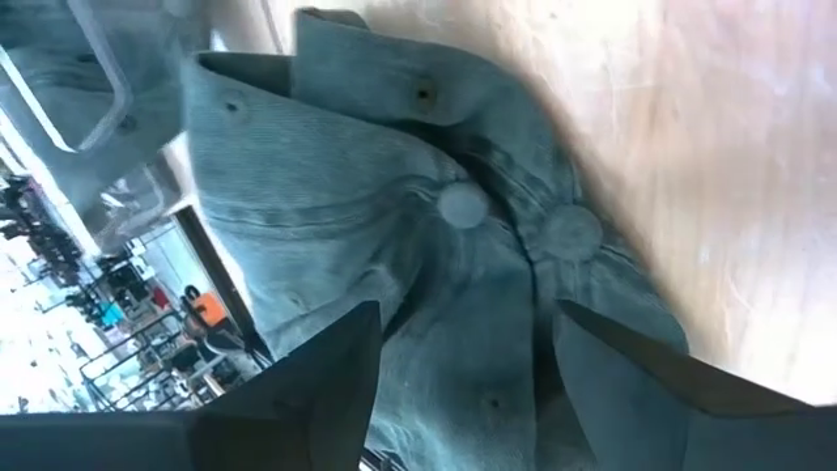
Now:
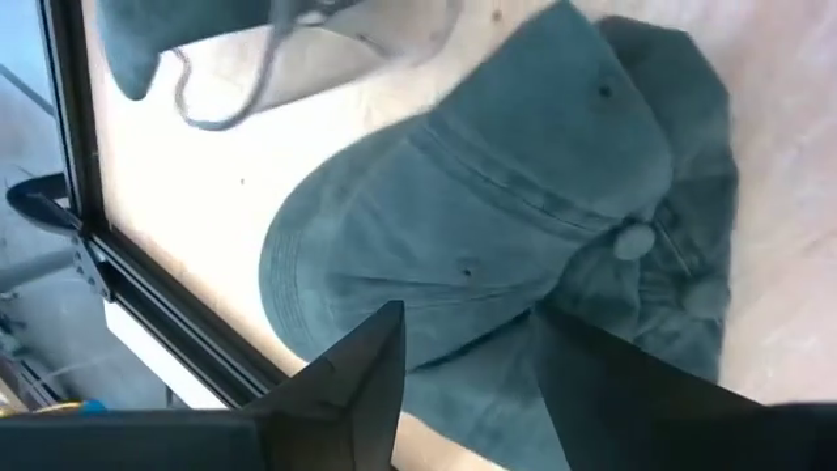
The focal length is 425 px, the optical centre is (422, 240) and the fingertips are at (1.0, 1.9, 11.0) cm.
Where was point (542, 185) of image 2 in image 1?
[251, 201]
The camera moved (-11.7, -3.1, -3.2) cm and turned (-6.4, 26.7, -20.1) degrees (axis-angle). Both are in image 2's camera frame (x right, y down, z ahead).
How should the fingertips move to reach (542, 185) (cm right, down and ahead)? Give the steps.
Match in image 1: (251, 201)
Lens distortion: small
Corrected for the turn = (251, 201) rotated by (6.4, -26.7, 20.1) degrees = (-16, 2)
Disparity in x = -16 − 542 = -558 px
Pixels from centre = -16 − 422 = -438 px
Depth = (focal length × move right − pixels from centre × move ahead) ÷ disparity = (425 × (-11.7) − (-438) × (-3.2)) ÷ (-558) = (-4972.5 − 1401.6) ÷ (-558) = -6374.1 ÷ (-558) = 11.4 cm
Right of the camera = (x − centre x) × depth ÷ focal length = (542 − 422) × 11.4 ÷ 425 = 3.2 cm
Down from the camera = (y − centre y) × depth ÷ focal length = (185 − 240) × 11.4 ÷ 425 = -1.5 cm
Offset = (right, down, depth) − fingertips = (3.2, -1.5, 11.4) − (1.0, 1.9, 11.0) = (2.2, -3.4, 0.4) cm
If I closed now, would that point be between the fingertips? no
